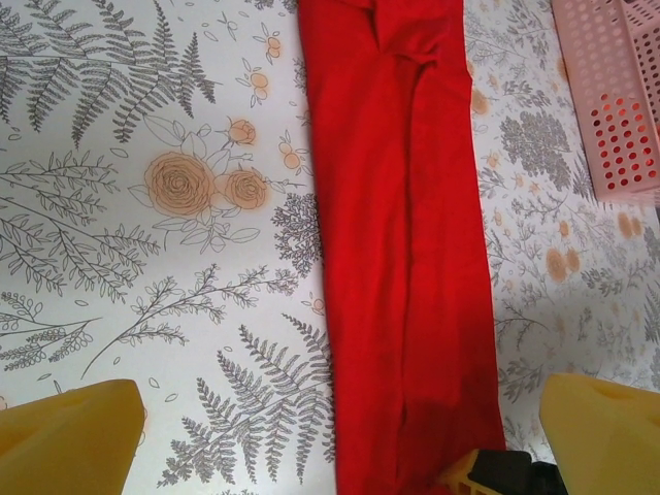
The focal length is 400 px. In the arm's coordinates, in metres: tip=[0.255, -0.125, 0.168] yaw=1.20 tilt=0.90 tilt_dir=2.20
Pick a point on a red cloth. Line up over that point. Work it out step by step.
Red cloth: at (408, 303)
Going straight down, the gripper lands at: (183, 376)
Gap right in the picture ≈ 0.160 m
Gap up in the picture ≈ 0.048 m
Picture right, in the arm's axes = (cos(yaw), sin(yaw)) = (cos(1.20), sin(1.20)) = (0.362, 0.932)
Picture up, in the arm's axes = (-sin(yaw), cos(yaw)) = (-0.932, 0.362)
Move = gap right · picture right + gap up · picture up = 0.160 · (0.362, 0.932) + 0.048 · (-0.932, 0.362) = (0.013, 0.166) m
Goal = tip + move = (0.255, -0.125) + (0.013, 0.166) = (0.268, 0.041) m
Distance to move = √(0.013² + 0.166²) = 0.167 m
Already lined up (within 0.02 m)? 0.167 ≥ 0.02, so no
